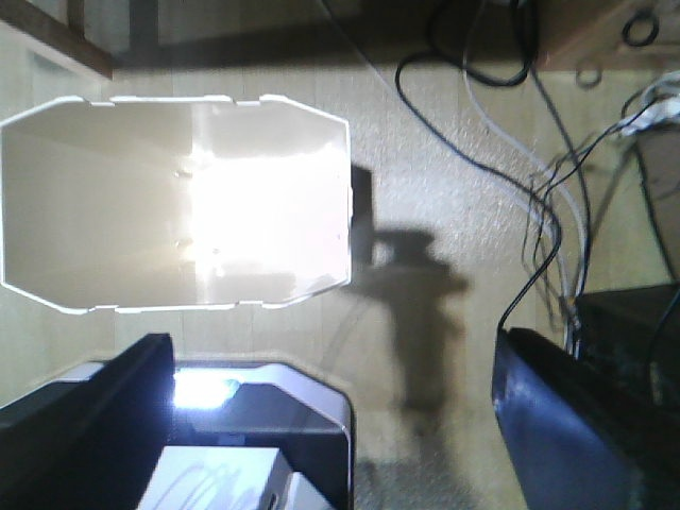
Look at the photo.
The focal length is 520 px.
**Using depth, how far is the spot at (345, 147) from the spot at (624, 22) in millimetres? A rough figure will do. Don't use digits.**
four hundred eighty-one millimetres

**The spot at (381, 465) and the spot at (196, 154): distance in millimetres? A rough figure will do. Don't use digits.**
six hundred sixty-nine millimetres

**Let me check the distance from the spot at (62, 355) to the spot at (496, 65). (in millimetres) A rough figure will do. Don't use digits.**
nine hundred thirty-four millimetres

**what is distance of the spot at (624, 22) to the camera
(in millimetres) A rough figure will do. Don't use digits.**
seven hundred fourteen millimetres

**Tell me if the spot at (496, 65) is nearer to the camera than 500 millimetres. Yes or no?**
no

**From the camera, how far is the spot at (62, 355) in millimetres? A rough figure will do. Don't use digits.**
nine hundred fifty-six millimetres

**Camera distance of the spot at (196, 154) in millimetres? A rough figure will do. Don't use digits.**
six hundred fifty-eight millimetres

